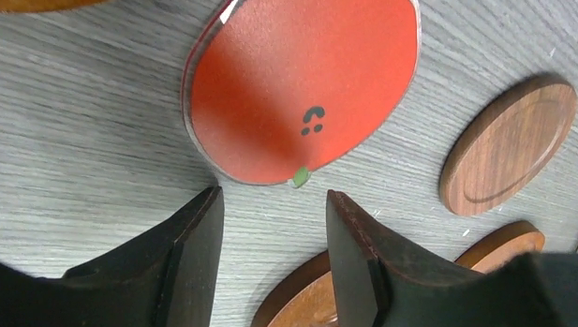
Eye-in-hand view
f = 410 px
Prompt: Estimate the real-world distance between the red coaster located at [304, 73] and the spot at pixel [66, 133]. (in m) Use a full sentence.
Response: The 3D distance between the red coaster located at [304, 73] and the spot at pixel [66, 133] comes to 0.073 m.

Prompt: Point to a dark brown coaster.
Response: [509, 146]

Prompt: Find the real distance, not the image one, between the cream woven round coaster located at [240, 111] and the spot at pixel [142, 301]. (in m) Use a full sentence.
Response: I can't tell, because I don't see any cream woven round coaster.

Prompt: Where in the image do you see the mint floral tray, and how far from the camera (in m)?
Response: I don't see any mint floral tray in this image.

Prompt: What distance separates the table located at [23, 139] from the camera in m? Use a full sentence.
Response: The camera's distance to the table located at [23, 139] comes out to 0.106 m.

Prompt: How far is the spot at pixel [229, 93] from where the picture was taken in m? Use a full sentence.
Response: In this image, the depth of the spot at pixel [229, 93] is roughly 0.123 m.

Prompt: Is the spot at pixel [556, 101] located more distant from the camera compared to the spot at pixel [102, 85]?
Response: Yes.

